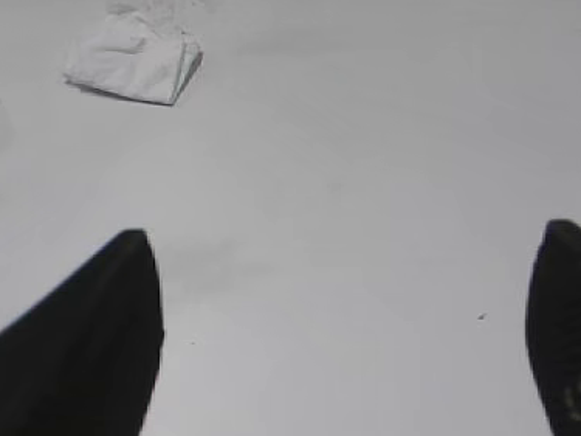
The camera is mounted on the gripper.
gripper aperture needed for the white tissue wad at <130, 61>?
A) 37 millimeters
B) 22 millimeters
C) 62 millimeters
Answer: C
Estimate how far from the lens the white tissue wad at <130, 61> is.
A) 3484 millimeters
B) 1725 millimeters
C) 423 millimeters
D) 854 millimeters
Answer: C
